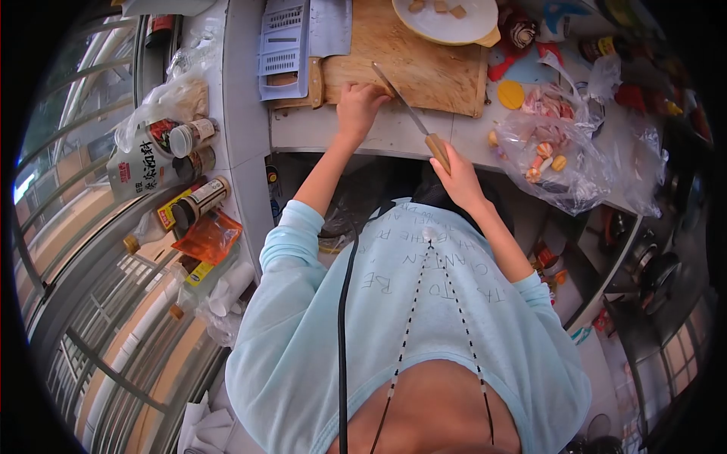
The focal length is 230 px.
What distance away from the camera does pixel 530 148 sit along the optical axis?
41.6cm

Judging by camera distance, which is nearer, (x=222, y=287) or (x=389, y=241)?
(x=389, y=241)

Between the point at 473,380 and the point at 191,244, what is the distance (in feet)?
1.873

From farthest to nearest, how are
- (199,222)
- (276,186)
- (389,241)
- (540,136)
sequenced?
1. (276,186)
2. (199,222)
3. (540,136)
4. (389,241)

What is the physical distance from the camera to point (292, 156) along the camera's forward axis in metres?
0.770

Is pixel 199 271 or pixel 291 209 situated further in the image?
pixel 199 271

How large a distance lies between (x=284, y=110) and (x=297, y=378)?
536 mm

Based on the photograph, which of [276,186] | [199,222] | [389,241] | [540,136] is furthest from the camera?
[276,186]

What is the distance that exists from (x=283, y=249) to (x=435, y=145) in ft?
0.918

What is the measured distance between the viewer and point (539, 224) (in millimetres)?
1159

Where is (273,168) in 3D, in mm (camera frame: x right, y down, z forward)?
(-270, -186, 607)

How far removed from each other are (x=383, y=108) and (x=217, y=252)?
486mm

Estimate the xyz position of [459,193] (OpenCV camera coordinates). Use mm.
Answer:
(148, -65, 356)

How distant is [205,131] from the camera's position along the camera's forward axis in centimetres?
31.5

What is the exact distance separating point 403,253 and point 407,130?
306 mm

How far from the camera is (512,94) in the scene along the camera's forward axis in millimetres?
360

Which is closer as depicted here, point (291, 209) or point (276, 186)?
point (291, 209)

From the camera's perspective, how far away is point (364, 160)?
98.0 centimetres

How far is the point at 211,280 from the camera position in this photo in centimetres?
42.2

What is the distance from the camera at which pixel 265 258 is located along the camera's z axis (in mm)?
285

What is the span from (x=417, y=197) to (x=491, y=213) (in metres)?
0.158

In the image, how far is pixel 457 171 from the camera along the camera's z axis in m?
0.346

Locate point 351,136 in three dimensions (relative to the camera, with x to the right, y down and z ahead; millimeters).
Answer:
(-30, -164, 368)
